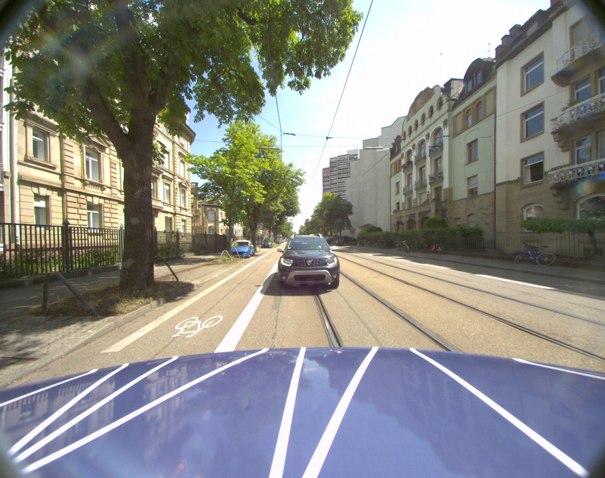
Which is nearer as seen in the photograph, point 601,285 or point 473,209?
point 601,285

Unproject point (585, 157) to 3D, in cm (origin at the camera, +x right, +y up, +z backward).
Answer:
(1744, 516, -1314)

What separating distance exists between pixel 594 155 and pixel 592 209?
3.29 m

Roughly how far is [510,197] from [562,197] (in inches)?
155

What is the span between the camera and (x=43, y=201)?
12.4 m

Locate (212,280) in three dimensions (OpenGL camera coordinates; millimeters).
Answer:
(-3855, -1648, -8930)

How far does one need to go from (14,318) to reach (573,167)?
2364cm

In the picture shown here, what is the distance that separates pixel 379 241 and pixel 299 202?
26.9m

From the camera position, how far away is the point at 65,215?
13323 millimetres

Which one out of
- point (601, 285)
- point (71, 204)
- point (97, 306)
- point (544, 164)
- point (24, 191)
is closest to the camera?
point (97, 306)

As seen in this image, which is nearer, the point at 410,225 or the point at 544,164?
the point at 544,164

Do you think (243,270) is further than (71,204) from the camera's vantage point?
No

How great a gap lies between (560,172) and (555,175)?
884 mm

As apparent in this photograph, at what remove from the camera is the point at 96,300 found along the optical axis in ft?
17.1

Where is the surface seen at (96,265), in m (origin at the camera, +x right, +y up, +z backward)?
(-9.11, -1.07, -9.32)

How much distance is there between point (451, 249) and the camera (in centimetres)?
1803

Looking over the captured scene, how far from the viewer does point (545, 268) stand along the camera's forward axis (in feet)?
31.1

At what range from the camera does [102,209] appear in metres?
15.9

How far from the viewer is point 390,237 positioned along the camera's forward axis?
26.4 m

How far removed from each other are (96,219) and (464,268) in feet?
79.7

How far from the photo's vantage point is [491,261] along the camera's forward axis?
488 inches

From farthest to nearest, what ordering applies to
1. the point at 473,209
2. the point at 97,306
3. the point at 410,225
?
the point at 410,225 → the point at 473,209 → the point at 97,306

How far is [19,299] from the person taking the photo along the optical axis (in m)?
5.73
